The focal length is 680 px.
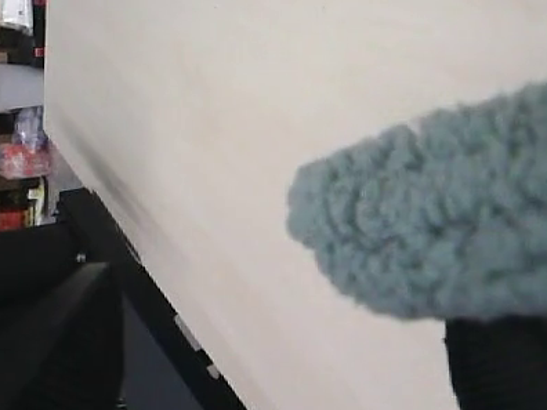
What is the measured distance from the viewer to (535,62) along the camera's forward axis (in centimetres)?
21.5

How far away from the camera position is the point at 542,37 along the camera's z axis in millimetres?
212

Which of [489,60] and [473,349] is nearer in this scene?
[473,349]

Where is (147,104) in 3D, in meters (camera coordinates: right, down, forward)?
(-0.089, -0.071, 0.473)

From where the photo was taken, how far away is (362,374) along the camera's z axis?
1.018ft

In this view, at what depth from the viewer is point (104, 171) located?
0.563 m

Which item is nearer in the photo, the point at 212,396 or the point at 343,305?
the point at 343,305

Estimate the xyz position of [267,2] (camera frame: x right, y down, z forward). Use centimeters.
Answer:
(-0.3, -10.2, 33.4)

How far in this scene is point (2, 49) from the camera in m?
3.816

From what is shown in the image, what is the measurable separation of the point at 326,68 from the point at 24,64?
12.384 ft

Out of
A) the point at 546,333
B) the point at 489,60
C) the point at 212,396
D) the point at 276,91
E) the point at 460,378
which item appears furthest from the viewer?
the point at 212,396

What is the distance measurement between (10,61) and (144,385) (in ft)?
11.792

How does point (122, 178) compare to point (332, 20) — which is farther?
point (122, 178)

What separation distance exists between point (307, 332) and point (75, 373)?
25.2cm

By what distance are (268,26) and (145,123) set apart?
0.559ft

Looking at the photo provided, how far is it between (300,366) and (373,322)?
68 millimetres

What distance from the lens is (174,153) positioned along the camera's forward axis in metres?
0.444

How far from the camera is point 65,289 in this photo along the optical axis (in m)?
0.106

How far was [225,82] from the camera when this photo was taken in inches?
14.83

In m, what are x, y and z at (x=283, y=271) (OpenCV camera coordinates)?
(0.005, 0.034, 0.352)

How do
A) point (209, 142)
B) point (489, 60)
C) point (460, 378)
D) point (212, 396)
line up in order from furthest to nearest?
point (212, 396)
point (209, 142)
point (489, 60)
point (460, 378)

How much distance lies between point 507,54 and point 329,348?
6.49 inches

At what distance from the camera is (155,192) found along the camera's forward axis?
1.566 ft
